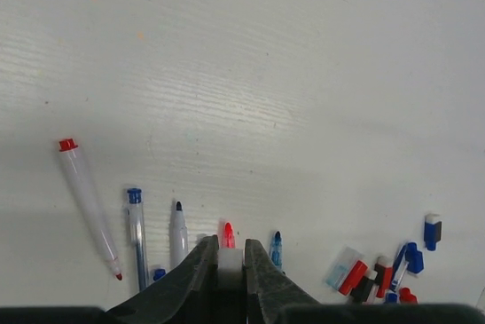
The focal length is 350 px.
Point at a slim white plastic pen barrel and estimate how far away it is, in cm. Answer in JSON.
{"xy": [76, 169], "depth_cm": 18.8}
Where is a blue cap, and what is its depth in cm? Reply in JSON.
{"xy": [135, 193], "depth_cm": 20.4}
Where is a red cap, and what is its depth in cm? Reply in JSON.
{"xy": [66, 144], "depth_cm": 18.2}
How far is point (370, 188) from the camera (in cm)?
31.2
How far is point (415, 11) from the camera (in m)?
0.291
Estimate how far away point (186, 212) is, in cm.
22.9
